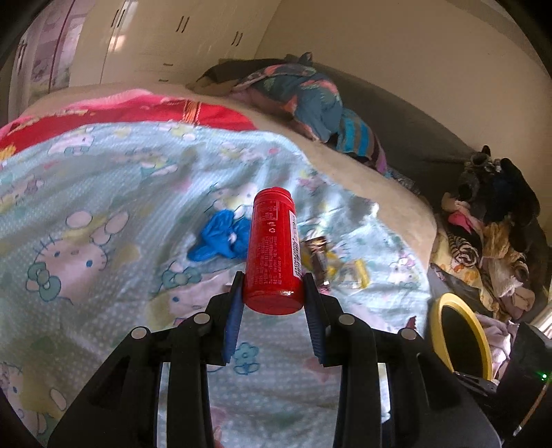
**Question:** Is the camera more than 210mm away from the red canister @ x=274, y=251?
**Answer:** no

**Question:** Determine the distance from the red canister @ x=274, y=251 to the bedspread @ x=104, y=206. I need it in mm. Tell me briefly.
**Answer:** Straight-line distance, the red canister @ x=274, y=251 to the bedspread @ x=104, y=206: 219mm.

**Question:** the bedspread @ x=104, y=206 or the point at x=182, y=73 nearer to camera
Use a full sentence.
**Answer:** Between the bedspread @ x=104, y=206 and the point at x=182, y=73, the one more in the foreground is the bedspread @ x=104, y=206.

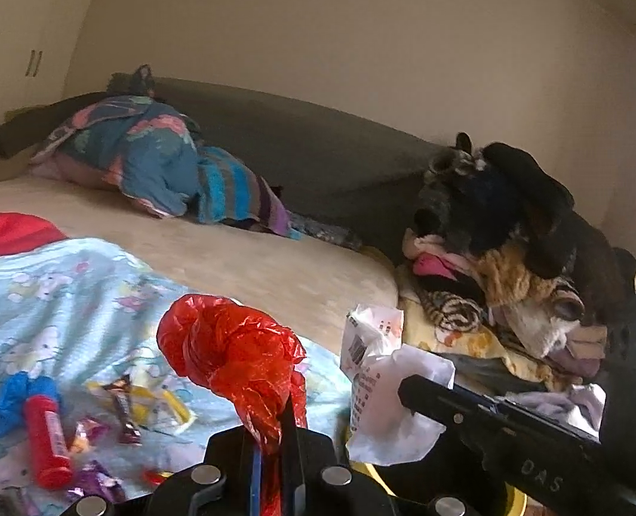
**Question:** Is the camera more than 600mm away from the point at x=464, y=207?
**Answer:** yes

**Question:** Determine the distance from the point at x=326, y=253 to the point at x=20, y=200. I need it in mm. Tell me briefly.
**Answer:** Straight-line distance, the point at x=326, y=253 to the point at x=20, y=200: 1090mm.

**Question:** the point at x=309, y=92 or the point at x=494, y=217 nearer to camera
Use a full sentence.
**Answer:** Between the point at x=309, y=92 and the point at x=494, y=217, the one more in the foreground is the point at x=494, y=217.

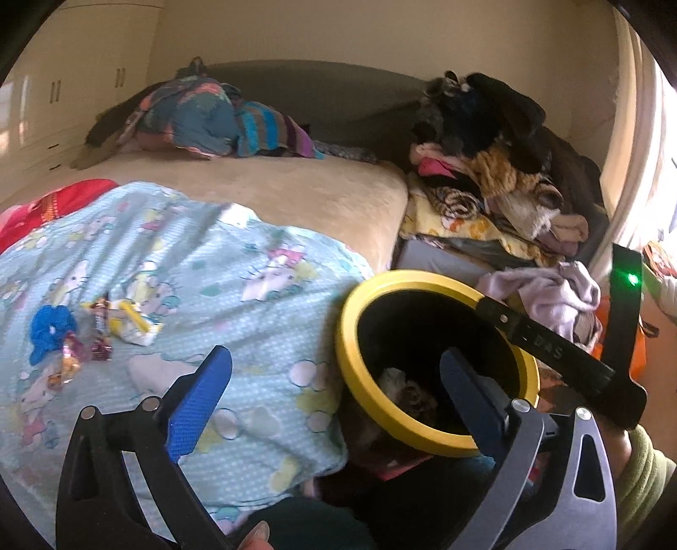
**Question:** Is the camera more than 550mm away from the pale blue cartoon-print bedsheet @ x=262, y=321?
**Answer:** no

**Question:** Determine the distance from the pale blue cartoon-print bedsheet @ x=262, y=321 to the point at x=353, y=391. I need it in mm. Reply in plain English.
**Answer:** Straight-line distance, the pale blue cartoon-print bedsheet @ x=262, y=321 to the point at x=353, y=391: 117mm.

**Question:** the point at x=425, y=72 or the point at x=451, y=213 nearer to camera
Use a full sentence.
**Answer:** Between the point at x=425, y=72 and the point at x=451, y=213, the one more in the foreground is the point at x=451, y=213.

